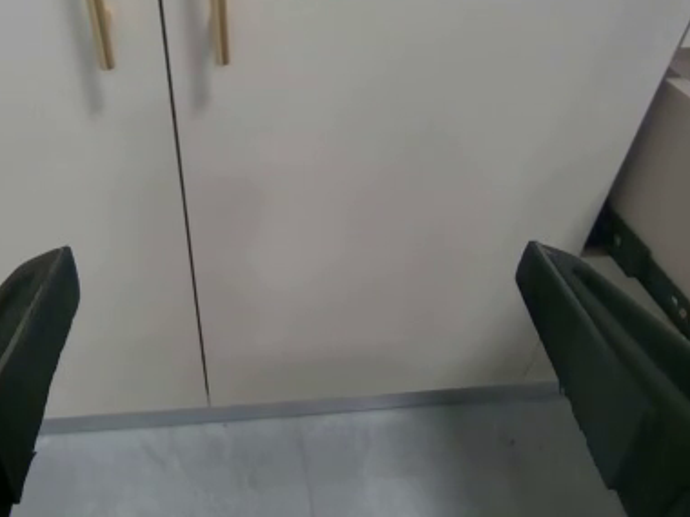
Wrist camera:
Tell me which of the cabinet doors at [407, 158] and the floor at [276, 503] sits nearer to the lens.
The cabinet doors
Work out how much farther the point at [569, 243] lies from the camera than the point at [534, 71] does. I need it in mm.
143 mm
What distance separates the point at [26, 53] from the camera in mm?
400 mm
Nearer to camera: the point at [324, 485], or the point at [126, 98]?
The point at [126, 98]
